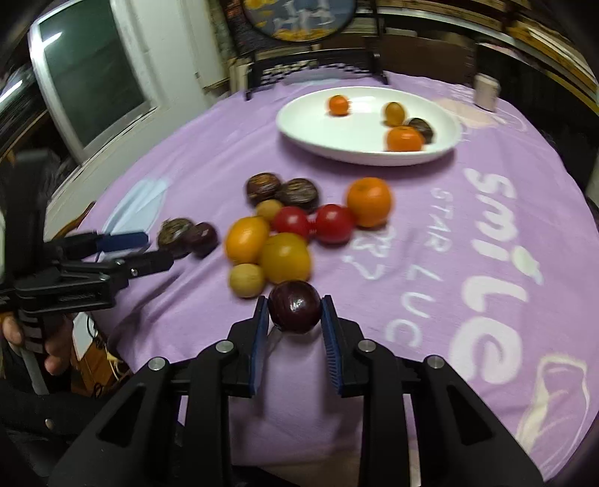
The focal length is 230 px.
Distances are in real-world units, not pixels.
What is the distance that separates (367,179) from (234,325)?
0.473 feet

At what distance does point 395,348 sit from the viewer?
12.2 cm

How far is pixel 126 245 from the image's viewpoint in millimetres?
191

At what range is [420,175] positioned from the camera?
0.714 feet

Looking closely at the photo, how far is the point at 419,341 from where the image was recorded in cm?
12.1

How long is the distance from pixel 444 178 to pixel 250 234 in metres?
0.213

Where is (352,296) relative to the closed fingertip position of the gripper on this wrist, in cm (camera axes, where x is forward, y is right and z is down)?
(2.2, 3.7, -0.1)

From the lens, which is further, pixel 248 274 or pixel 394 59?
pixel 394 59

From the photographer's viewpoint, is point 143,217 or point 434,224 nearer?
point 434,224

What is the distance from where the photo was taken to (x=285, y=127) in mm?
269

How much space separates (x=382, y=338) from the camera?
0.128 metres

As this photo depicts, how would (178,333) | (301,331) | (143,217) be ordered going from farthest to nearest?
(143,217), (178,333), (301,331)

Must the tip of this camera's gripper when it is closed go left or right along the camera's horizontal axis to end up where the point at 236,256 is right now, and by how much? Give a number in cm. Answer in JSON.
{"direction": "left", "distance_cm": 4.4}

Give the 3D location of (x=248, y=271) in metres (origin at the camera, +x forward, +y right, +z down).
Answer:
(0.155, -0.033, 0.018)

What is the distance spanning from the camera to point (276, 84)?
53.0cm

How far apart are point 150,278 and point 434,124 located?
406 mm

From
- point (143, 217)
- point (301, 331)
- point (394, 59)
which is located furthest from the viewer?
point (394, 59)

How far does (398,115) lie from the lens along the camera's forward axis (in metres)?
0.258

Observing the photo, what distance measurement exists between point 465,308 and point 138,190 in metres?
0.424

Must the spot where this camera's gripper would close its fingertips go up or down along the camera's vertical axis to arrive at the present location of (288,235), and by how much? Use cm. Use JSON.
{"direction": "up", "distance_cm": 4.3}

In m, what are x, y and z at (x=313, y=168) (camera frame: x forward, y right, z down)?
(0.251, 0.020, -0.085)

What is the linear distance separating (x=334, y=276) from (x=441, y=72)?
1283 millimetres

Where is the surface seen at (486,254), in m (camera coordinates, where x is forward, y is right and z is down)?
(0.145, 0.160, 0.008)

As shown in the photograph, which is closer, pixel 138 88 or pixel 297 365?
pixel 297 365

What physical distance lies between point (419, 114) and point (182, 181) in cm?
37.0

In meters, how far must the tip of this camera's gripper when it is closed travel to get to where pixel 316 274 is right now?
0.042

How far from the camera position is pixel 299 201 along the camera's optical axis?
193mm
